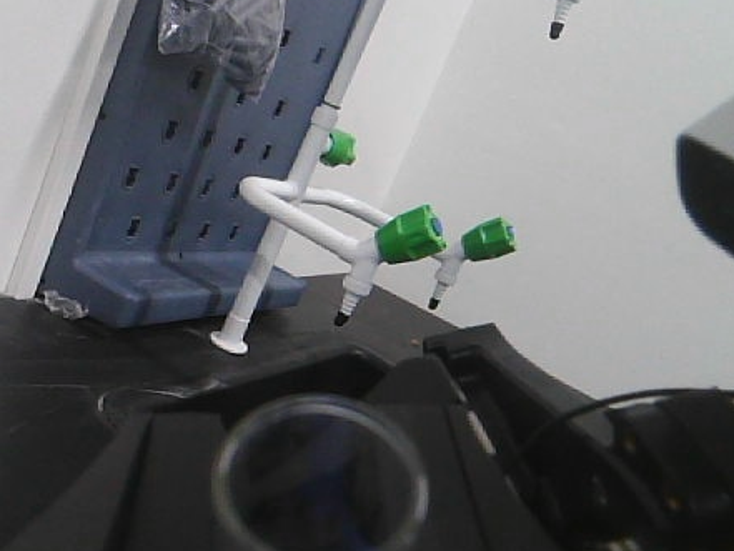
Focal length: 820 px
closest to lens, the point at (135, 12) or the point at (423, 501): The point at (423, 501)
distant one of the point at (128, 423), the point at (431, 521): The point at (128, 423)
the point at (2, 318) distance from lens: 71 centimeters
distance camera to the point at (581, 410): 15 centimeters
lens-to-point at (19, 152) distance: 70 centimeters
